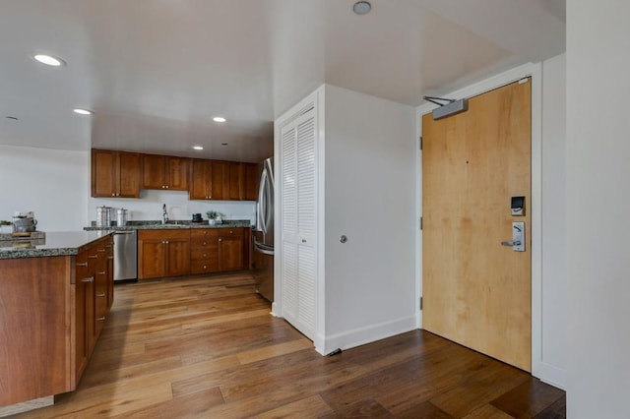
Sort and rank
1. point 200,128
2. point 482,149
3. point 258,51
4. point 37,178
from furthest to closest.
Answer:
point 37,178, point 200,128, point 482,149, point 258,51

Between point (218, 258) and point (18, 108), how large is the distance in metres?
3.24

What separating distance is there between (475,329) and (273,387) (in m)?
1.65

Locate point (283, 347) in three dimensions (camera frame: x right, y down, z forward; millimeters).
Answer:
(-259, 1156, 2430)

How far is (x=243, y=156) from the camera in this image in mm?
5328

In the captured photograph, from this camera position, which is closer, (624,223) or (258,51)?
(624,223)

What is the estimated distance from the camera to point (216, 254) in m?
5.21

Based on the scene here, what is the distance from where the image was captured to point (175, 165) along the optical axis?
523 cm

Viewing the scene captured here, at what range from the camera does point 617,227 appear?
2.71 ft

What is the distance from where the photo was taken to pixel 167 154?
16.8 ft

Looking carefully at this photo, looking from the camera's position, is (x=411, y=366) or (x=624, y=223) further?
(x=411, y=366)

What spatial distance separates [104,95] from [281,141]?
1623 millimetres

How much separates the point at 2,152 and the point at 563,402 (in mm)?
7019

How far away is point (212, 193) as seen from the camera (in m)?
5.54

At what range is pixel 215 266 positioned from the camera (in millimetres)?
5203

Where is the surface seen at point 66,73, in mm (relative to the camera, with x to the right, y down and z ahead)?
(-1831, -1005, 2143)

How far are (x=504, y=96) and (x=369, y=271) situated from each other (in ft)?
5.62

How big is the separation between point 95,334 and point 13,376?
0.70 metres

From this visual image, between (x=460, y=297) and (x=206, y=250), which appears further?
(x=206, y=250)

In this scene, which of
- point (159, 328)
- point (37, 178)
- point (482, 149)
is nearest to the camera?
point (482, 149)

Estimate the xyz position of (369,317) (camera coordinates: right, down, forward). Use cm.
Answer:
(48, 95, 255)

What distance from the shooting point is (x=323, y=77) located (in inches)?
87.3

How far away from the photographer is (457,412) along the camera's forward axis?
1640mm
